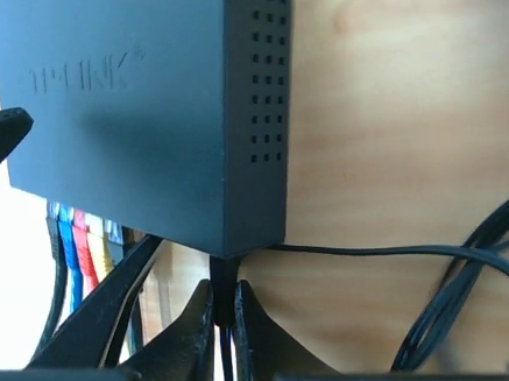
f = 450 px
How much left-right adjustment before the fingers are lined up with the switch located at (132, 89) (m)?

left 0.027 metres

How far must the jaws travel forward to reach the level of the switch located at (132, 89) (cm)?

about 3.5 centimetres

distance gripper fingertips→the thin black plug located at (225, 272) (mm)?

about 16 millimetres

